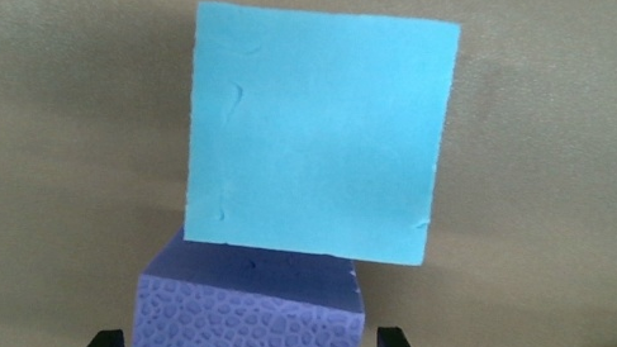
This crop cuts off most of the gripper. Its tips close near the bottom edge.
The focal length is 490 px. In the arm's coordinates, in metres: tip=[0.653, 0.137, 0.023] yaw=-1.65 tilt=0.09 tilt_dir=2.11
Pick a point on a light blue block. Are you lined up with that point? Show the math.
Light blue block: at (321, 108)
Spot straight below the gripper: (250, 342)
Error right in the picture: about 0.023 m
Error up in the picture: about 0.080 m
Picture right, in the arm's axes = (cos(yaw), sin(yaw)) = (cos(-1.65), sin(-1.65)) = (-0.079, -0.997)
Picture up, in the arm's axes = (-sin(yaw), cos(yaw)) = (0.997, -0.079)
Move = error right * picture right + error up * picture up = 0.023 * (-0.079, -0.997) + 0.080 * (0.997, -0.079) = (0.078, -0.029) m
Target = tip + move = (0.653, 0.137) + (0.078, -0.029) = (0.731, 0.108) m
Length of the move = sqrt(0.078^2 + (-0.029)^2) = 0.083 m
Lined up (within 0.02 m)? 0.083 >= 0.02, so no
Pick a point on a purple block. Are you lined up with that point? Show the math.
Purple block: at (247, 333)
Spot straight below the gripper: (250, 342)
Error right in the picture: about 0.003 m
Error up in the picture: about 0.021 m
Picture right, in the arm's axes = (cos(yaw), sin(yaw)) = (cos(-1.65), sin(-1.65)) = (-0.079, -0.997)
Picture up, in the arm's axes = (-sin(yaw), cos(yaw)) = (0.997, -0.079)
Move = error right * picture right + error up * picture up = 0.003 * (-0.079, -0.997) + 0.021 * (0.997, -0.079) = (0.021, -0.005) m
Target = tip + move = (0.653, 0.137) + (0.021, -0.005) = (0.674, 0.132) m
Length of the move = sqrt(0.021^2 + (-0.005)^2) = 0.022 m
Lined up (within 0.02 m)? 0.022 >= 0.02, so no
